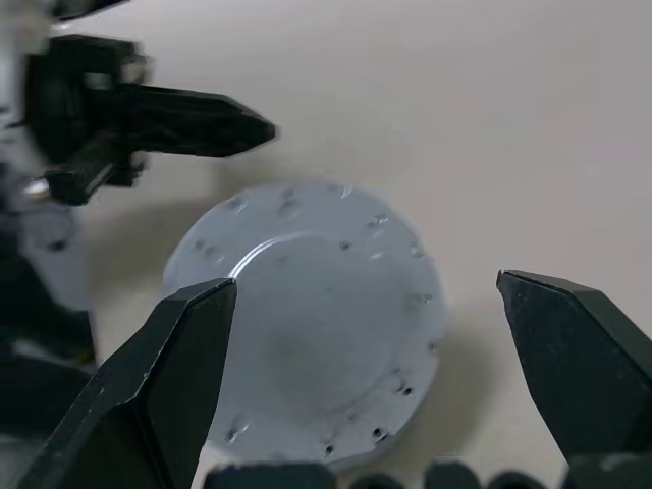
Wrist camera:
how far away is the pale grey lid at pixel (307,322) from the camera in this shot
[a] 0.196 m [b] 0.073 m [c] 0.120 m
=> c
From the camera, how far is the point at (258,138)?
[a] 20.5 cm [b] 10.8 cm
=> a
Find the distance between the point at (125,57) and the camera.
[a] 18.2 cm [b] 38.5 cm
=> a
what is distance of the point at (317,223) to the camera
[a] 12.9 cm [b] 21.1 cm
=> a
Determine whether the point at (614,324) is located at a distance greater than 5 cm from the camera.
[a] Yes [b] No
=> a
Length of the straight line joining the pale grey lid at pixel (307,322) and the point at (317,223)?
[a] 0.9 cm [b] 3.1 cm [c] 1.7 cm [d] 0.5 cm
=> b
